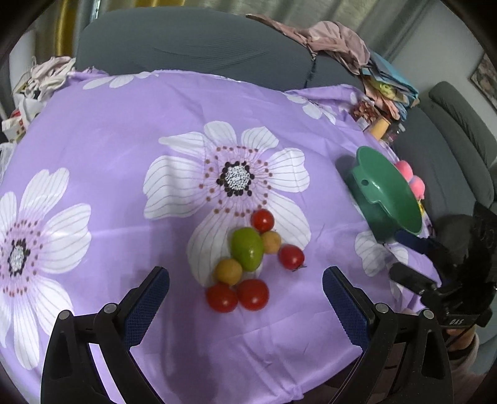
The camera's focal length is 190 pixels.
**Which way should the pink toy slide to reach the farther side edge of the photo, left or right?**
left

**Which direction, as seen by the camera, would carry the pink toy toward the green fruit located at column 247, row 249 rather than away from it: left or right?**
left

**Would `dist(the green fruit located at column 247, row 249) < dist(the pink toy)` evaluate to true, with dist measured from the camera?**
yes

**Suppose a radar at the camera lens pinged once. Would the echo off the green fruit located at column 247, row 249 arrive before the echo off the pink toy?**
yes

